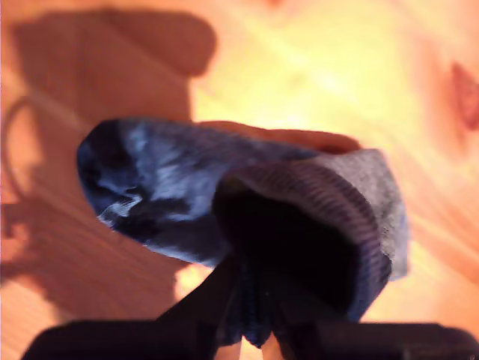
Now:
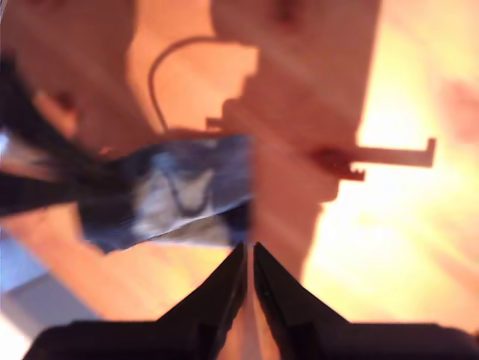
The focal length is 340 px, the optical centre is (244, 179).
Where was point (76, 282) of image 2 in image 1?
out of view
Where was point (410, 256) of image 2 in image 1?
[417, 262]
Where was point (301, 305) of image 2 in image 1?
on the gripper
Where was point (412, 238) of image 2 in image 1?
[418, 241]
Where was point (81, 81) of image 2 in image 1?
out of view
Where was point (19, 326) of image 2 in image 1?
out of view
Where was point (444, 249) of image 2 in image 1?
[450, 248]
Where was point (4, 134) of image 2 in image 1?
out of view
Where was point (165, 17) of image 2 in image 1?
out of view
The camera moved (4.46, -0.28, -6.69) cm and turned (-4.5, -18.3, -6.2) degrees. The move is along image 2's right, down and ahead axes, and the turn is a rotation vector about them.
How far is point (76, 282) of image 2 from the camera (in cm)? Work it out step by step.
Same point in image 1: out of view, so can't triangulate
Depth ≈ 31.1 cm
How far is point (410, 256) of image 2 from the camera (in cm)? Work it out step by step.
Same point in image 1: (417, 262)
Lens distortion: small
Without the rotation = (417, 262) rotated by (4.5, 18.3, 6.2) degrees = (568, 280)
Disparity in x = 568 − 410 = 158 px
Pixels from centre = 568 − 244 = 324 px
Depth = (focal length × move right − pixels from centre × move ahead) ÷ disparity = (340 × 4.46 − 324 × (-6.69)) ÷ 158 = (1516.4 − (-2167.56)) ÷ 158 = 3683.96 ÷ 158 = 23.3 cm
